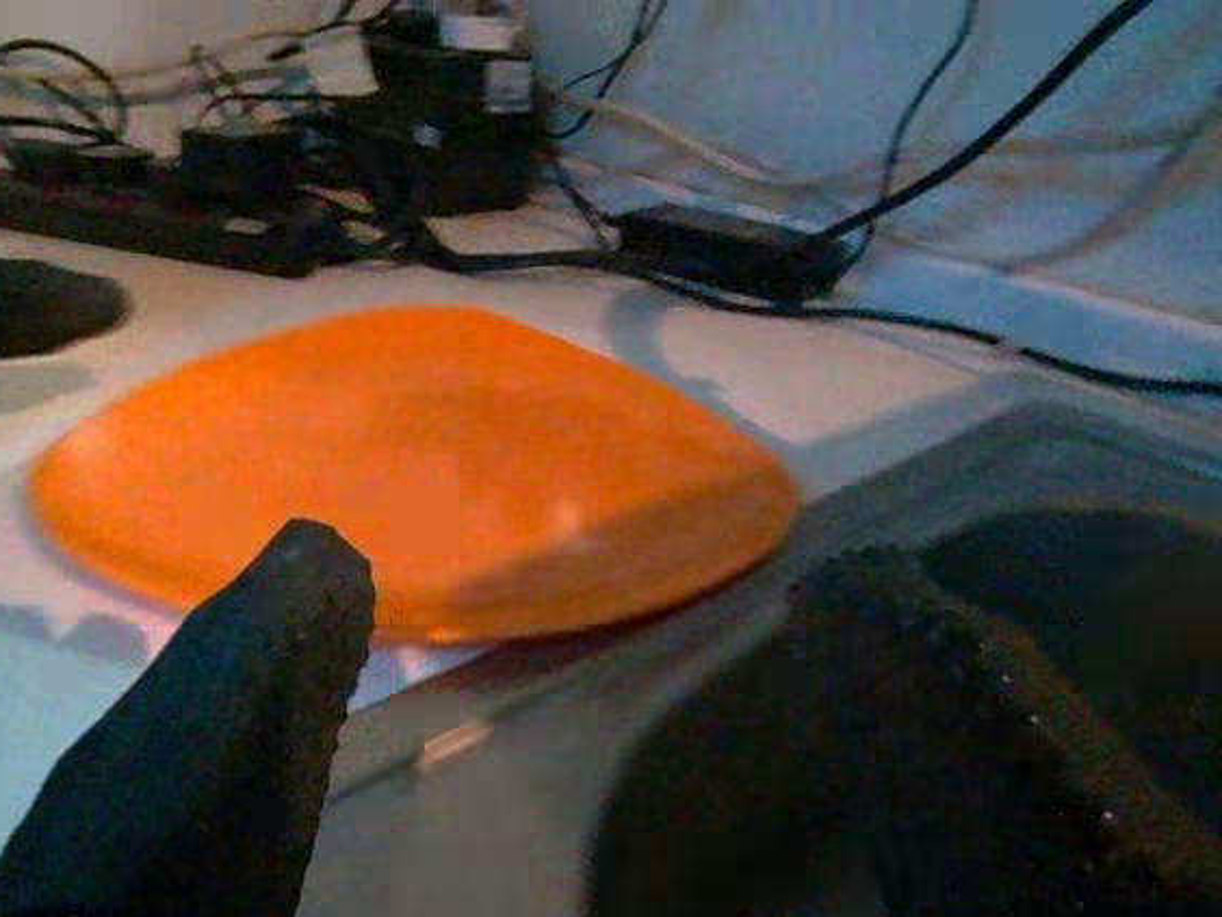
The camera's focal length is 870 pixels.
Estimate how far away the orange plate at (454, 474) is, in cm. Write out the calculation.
Physical size ≈ 22.7 cm
Opposite edges: (33, 474), (785, 474)
Size in pixels = 785 − 33 = 752 px
Distance = focal length × physical size / size in pixels = 870 × 22.7 / 752 = 26.3 cm
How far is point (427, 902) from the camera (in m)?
0.155
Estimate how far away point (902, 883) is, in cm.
7.8
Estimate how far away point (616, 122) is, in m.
0.618
